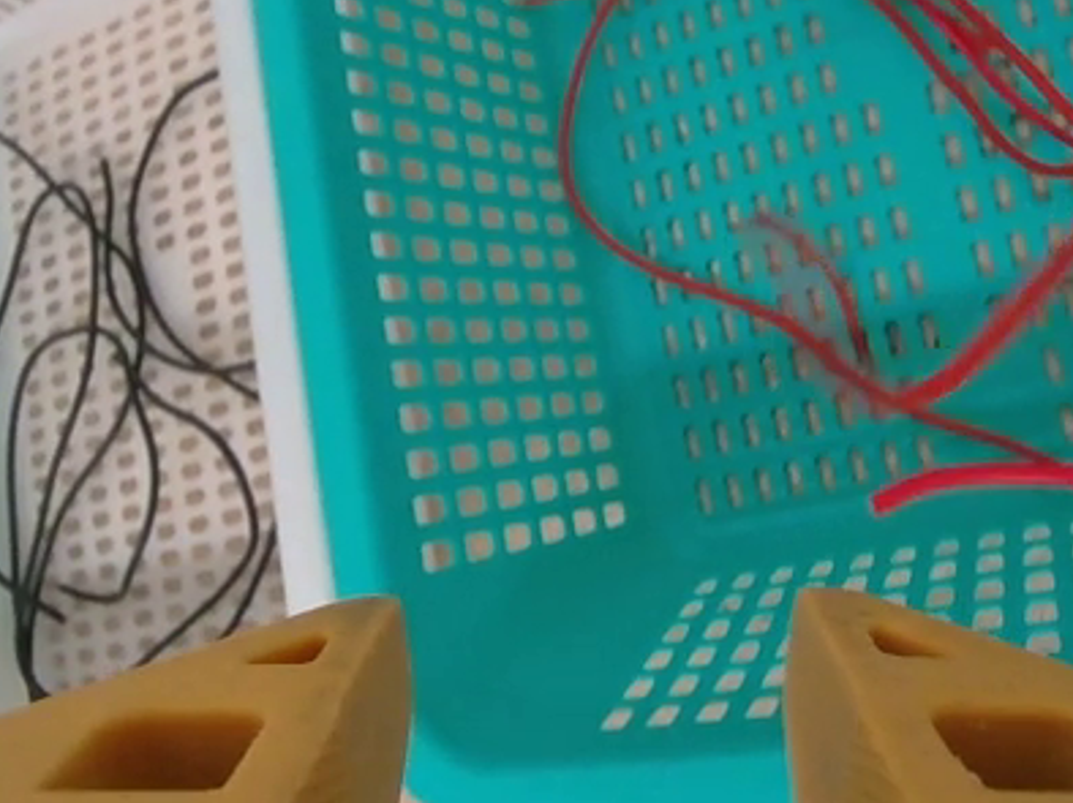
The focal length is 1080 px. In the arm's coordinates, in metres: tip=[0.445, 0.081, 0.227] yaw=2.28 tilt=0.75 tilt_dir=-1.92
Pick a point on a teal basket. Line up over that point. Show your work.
Teal basket: at (600, 477)
Where the gripper would land: (930, 509)
Offset right in the picture ≈ -0.086 m
Offset up in the picture ≈ 0.007 m
Picture right, in the arm's axes = (cos(yaw), sin(yaw)) = (cos(2.28), sin(2.28)) = (-0.651, 0.759)
Picture up, in the arm's axes = (-sin(yaw), cos(yaw)) = (-0.759, -0.651)
Move = offset right · picture right + offset up · picture up = -0.086 · (-0.651, 0.759) + 0.007 · (-0.759, -0.651) = (0.051, -0.070) m
New position = tip + move = (0.445, 0.081) + (0.051, -0.070) = (0.496, 0.011) m
Distance to move = √(0.051² + (-0.070)²) = 0.087 m
Lined up already (within 0.02 m)? 0.087 ≥ 0.02, so no
